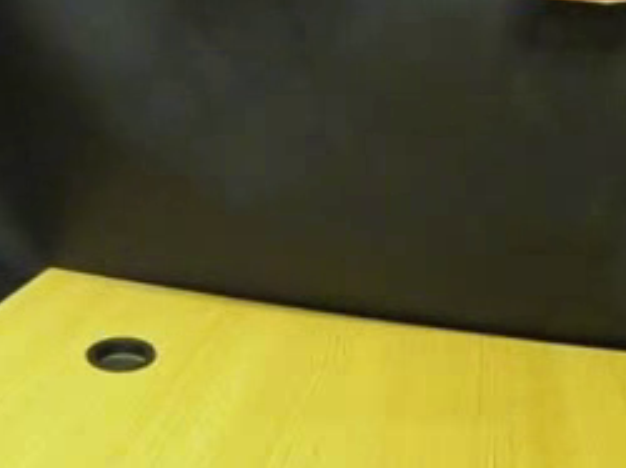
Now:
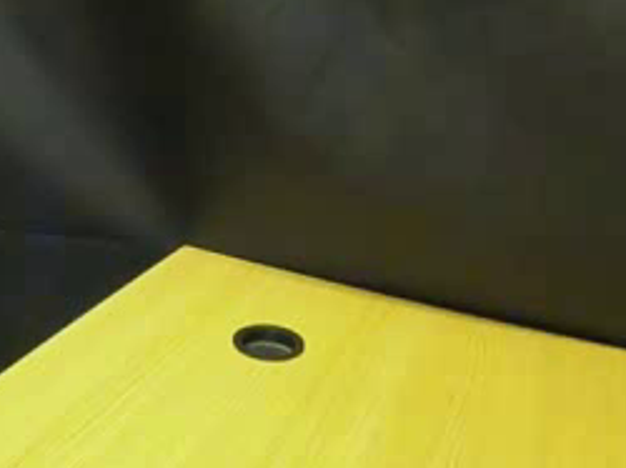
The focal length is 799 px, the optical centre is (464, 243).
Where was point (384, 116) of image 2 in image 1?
[214, 124]
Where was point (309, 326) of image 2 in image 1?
[161, 336]
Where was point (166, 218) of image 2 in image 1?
[27, 243]
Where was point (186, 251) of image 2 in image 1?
[50, 273]
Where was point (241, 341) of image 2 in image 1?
[95, 355]
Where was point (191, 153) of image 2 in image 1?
[43, 178]
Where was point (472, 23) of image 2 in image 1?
[286, 25]
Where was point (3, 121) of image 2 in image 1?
out of view
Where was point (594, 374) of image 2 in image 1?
[450, 361]
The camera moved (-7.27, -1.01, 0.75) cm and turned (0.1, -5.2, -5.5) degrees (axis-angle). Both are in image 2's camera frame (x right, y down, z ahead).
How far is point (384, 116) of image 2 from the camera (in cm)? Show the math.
In image 1: (214, 124)
Lens distortion: too large to triangulate
Depth ≈ 65.1 cm
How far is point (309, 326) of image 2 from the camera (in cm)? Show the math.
In image 1: (161, 336)
Lens distortion: too large to triangulate
Depth ≈ 64.1 cm
